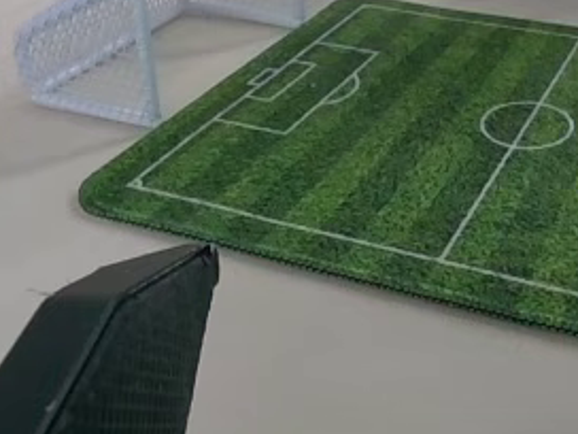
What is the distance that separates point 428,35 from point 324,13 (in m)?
0.055

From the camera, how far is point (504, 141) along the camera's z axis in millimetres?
279

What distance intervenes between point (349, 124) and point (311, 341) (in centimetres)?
11.2

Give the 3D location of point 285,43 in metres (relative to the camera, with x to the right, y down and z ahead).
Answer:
(0.000, -0.074, 0.364)

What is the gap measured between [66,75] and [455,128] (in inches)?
6.10

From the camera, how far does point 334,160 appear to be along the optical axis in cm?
27.7

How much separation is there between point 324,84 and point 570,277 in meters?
0.146

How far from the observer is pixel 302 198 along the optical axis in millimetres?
259

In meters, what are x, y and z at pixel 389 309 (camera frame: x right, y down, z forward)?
(0.026, 0.024, 0.214)

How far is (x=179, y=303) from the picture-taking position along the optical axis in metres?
0.093

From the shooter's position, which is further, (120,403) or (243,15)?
(243,15)

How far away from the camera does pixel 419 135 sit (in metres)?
0.287

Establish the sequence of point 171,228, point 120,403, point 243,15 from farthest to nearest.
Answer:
1. point 243,15
2. point 171,228
3. point 120,403

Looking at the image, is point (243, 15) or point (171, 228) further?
point (243, 15)

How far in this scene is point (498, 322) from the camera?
205 mm

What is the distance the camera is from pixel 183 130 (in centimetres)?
30.2

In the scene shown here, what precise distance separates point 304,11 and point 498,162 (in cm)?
15.4

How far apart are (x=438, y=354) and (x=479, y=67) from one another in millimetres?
168

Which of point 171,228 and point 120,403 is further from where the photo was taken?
point 171,228

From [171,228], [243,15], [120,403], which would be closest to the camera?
[120,403]

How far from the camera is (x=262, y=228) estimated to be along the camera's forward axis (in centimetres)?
24.7

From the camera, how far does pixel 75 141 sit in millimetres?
309

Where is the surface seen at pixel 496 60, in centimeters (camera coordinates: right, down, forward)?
(8.4, -6.4, 33.4)
